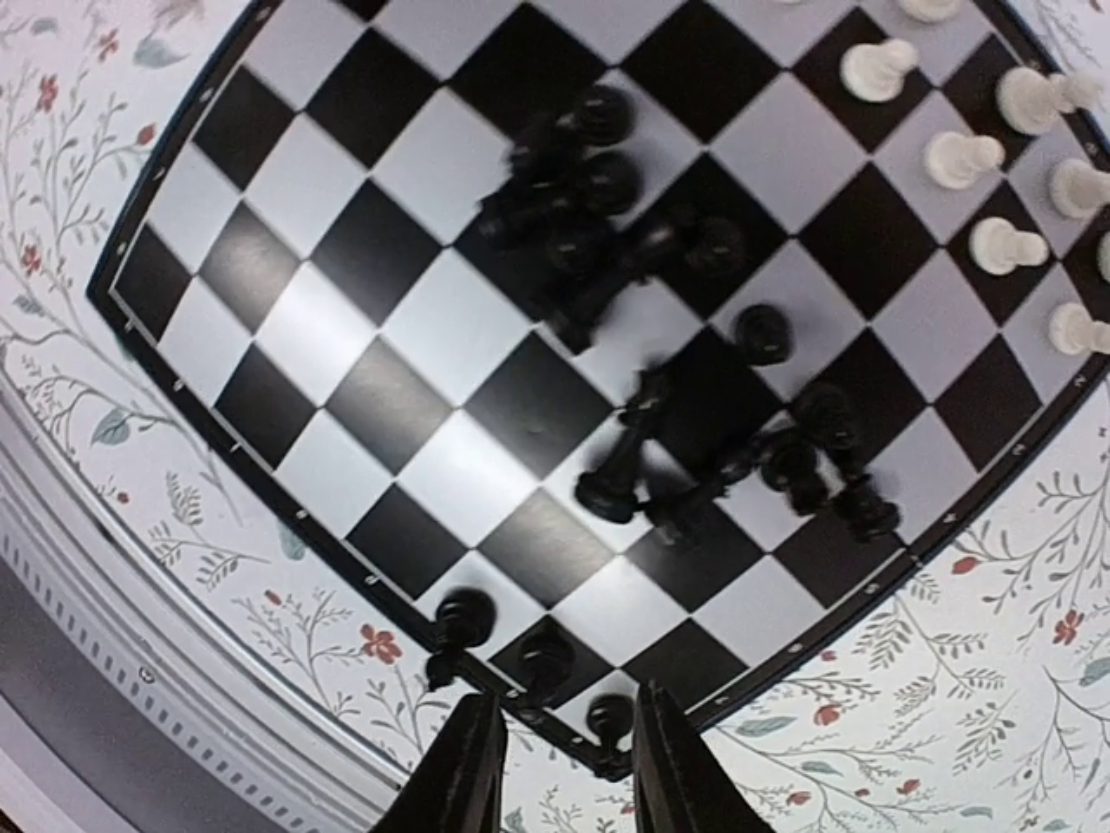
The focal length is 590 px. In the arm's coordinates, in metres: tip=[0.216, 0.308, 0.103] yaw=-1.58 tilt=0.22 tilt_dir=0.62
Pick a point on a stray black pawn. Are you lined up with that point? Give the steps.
Stray black pawn: pixel (469, 611)
Spot straight below the gripper: (597, 523)
Offset right in the image ≈ -0.040 m
Offset up in the image ≈ -0.030 m
Image right, in the arm's axes = (cos(yaw), sin(yaw)) = (cos(-1.58), sin(-1.58)) = (-0.009, -1.000)
Image up, in the arm's axes = (-sin(yaw), cos(yaw)) = (1.000, -0.009)
Move = offset right × image right + offset up × image up = -0.040 × (-0.009, -1.000) + (-0.030) × (1.000, -0.009) = (-0.030, 0.040) m
Goal = tip + move = (0.216, 0.308) + (-0.030, 0.040) = (0.186, 0.348) m
Distance to move = √((-0.030)² + 0.040²) = 0.050 m
Lined up (within 0.02 m)? 0.050 ≥ 0.02, so no
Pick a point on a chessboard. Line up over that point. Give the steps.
Chessboard: pixel (302, 278)
Spot straight below the gripper: (597, 523)
Offset right in the image ≈ -0.085 m
Offset up in the image ≈ 0.073 m
Image right, in the arm's axes = (cos(yaw), sin(yaw)) = (cos(-1.58), sin(-1.58)) = (-0.009, -1.000)
Image up, in the arm's axes = (-sin(yaw), cos(yaw)) = (1.000, -0.009)
Move = offset right × image right + offset up × image up = -0.085 × (-0.009, -1.000) + 0.073 × (1.000, -0.009) = (0.074, 0.084) m
Goal = tip + move = (0.216, 0.308) + (0.074, 0.084) = (0.290, 0.392) m
Distance to move = √(0.074² + 0.084²) = 0.112 m
Already lined up (within 0.02 m)? 0.112 ≥ 0.02, so no
